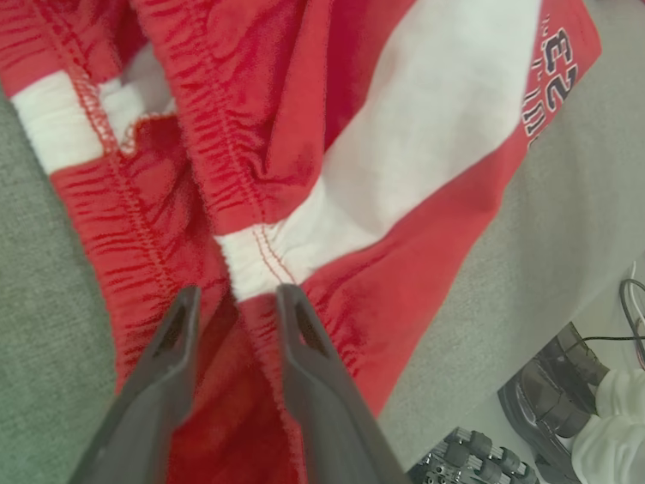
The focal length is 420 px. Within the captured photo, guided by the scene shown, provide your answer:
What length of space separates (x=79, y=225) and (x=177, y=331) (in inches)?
1.46

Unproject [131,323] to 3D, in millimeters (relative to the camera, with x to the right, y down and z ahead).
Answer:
(-50, 21, 102)

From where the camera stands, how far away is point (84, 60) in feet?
0.34

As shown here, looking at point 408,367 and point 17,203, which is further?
point 408,367

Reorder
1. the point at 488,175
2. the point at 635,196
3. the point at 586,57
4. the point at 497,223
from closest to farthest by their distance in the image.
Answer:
the point at 488,175 < the point at 497,223 < the point at 586,57 < the point at 635,196

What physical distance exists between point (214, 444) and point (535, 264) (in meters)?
0.20

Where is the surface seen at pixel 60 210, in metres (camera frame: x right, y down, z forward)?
(-0.066, -0.009, 0.097)

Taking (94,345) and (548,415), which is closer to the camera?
(94,345)

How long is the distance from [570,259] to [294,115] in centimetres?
21.6

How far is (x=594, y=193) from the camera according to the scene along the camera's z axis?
30.1cm

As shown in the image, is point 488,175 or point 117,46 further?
point 488,175

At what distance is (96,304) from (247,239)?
0.05m

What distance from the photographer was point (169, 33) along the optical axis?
11.6cm

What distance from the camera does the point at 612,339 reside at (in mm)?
997

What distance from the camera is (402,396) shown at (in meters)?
0.17

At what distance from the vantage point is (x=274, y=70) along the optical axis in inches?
5.43

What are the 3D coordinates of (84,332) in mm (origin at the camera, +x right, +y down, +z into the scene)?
(-60, 23, 96)

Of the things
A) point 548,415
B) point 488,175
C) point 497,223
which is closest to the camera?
point 488,175

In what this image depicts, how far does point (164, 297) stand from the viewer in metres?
0.11

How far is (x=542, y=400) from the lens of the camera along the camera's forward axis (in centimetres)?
80.6

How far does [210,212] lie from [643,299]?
4.472ft

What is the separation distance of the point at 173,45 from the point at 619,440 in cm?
85.9

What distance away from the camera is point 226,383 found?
0.12m
